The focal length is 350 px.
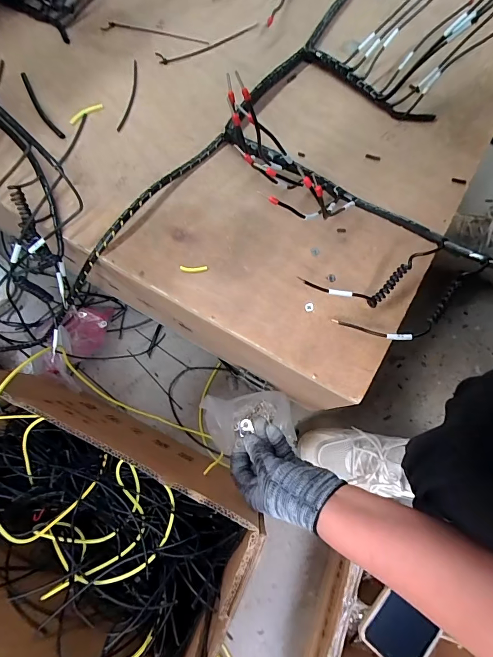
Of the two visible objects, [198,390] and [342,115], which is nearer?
[342,115]

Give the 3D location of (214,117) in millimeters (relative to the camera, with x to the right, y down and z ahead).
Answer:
(-35, -233, 389)

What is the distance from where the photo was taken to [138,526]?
0.424 meters

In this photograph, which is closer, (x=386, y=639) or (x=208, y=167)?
(x=208, y=167)

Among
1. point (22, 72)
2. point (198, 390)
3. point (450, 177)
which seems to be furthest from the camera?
point (198, 390)

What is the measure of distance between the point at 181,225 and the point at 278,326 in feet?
0.471

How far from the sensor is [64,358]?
52.9cm

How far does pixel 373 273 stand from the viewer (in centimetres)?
34.2

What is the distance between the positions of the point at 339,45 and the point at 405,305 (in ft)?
1.053

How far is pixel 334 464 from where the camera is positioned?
1.712 ft

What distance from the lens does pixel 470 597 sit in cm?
25.5

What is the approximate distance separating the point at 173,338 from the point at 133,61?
0.397m

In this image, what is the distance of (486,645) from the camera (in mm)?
243

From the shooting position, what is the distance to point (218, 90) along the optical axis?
403 millimetres

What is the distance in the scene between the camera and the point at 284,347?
328 mm

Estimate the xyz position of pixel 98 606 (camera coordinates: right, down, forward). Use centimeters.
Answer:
(-17.1, 32.3, 41.1)

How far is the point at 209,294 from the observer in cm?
34.1

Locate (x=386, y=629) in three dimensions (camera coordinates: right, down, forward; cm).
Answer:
(17.1, 36.8, 43.2)

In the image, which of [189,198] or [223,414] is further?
[223,414]

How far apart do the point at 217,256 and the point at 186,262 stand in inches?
1.20

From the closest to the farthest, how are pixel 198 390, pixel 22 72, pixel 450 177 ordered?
pixel 450 177 < pixel 22 72 < pixel 198 390

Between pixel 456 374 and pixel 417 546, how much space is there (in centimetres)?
39.7

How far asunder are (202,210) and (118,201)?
8.9cm
